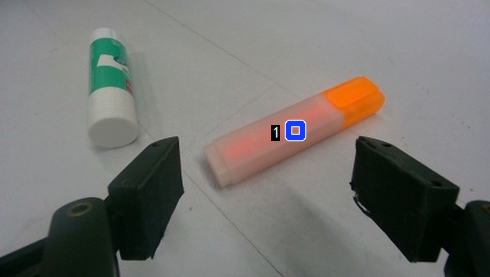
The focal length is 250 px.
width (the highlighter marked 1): 0.026 m
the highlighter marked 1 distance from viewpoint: 0.141 m
